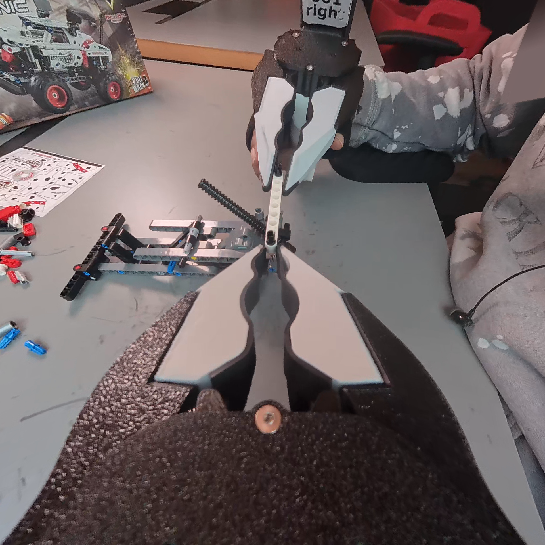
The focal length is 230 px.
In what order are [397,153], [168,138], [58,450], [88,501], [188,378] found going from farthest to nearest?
[168,138]
[397,153]
[58,450]
[188,378]
[88,501]

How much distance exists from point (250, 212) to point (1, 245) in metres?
0.248

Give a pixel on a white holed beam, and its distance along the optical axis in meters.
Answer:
(274, 206), 0.152 meters

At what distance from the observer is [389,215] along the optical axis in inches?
11.19

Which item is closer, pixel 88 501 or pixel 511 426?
pixel 88 501

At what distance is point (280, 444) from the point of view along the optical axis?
4.8 centimetres

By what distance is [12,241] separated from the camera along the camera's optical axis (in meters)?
0.229

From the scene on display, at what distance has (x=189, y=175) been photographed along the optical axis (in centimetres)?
31.2

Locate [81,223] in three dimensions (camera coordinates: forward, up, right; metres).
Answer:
(0.254, 0.055, -0.213)

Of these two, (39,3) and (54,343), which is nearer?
(54,343)

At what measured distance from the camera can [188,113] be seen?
16.14 inches

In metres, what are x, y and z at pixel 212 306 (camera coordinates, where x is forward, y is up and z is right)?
(0.089, -0.013, -0.023)

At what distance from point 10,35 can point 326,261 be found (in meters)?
0.503

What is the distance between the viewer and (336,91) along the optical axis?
18.6 cm

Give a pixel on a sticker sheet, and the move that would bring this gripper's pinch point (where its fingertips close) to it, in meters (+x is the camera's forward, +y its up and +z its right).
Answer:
(38,176), offset (0.142, 0.109, -0.301)

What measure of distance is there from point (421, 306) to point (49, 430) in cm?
30.4

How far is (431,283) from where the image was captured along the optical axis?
0.755ft

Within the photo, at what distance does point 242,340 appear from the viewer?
0.246 ft

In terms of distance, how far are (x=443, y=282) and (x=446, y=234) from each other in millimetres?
124
